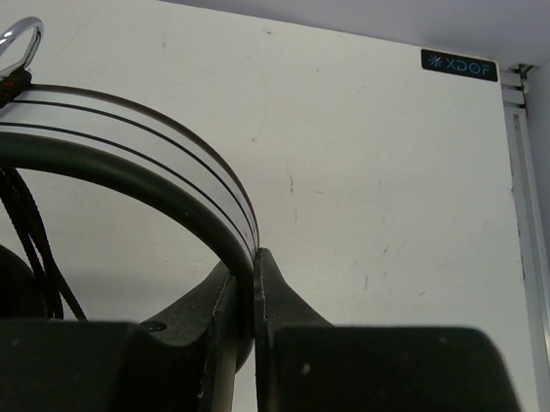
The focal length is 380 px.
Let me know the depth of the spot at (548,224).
48.9 cm
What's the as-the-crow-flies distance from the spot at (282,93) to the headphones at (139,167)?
40.3 cm
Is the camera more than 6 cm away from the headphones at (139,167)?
Yep
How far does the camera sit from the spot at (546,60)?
54.0 cm
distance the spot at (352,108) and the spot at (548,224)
29.1 cm
